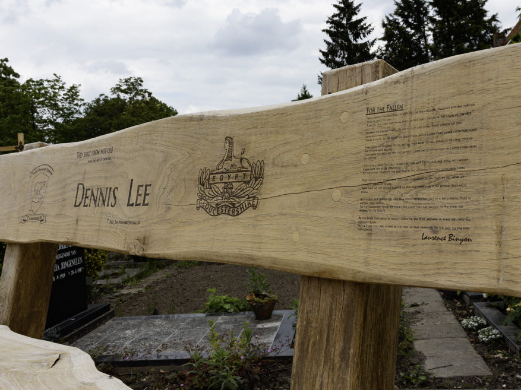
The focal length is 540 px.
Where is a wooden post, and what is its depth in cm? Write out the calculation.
Pixel: (27, 284)
Endpoints: (19, 333), (41, 143)
Size in pixels = sqrt((41 - 19)**2 + (333 - 143)**2) = 191 px
Physical size ~ 73.2 cm
Distance = focal length * physical size / size in pixels = 540 * 73.2 / 191 = 207.0 cm
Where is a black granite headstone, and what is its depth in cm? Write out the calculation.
Pixel: (68, 285)
Endpoints: (61, 322), (74, 246)
Size in pixels = sqrt((74 - 61)**2 + (322 - 246)**2) = 77 px
Physical size ~ 55.5 cm
Distance = focal length * physical size / size in pixels = 540 * 55.5 / 77 = 389.2 cm
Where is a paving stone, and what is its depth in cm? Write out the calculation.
Pixel: (451, 357)
Endpoints: (414, 345), (490, 371)
Size in pixels = sqrt((490 - 414)**2 + (371 - 345)**2) = 80 px
Physical size ~ 43.3 cm
Distance = focal length * physical size / size in pixels = 540 * 43.3 / 80 = 292.3 cm
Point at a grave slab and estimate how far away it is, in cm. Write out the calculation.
Pixel: (179, 333)
Endpoints: (72, 344), (291, 326)
Size in pixels = sqrt((291 - 72)**2 + (344 - 326)**2) = 220 px
Physical size ~ 143.6 cm
Distance = focal length * physical size / size in pixels = 540 * 143.6 / 220 = 352.5 cm
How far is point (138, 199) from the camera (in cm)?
162.8
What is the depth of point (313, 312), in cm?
135.2
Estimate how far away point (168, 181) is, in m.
1.564
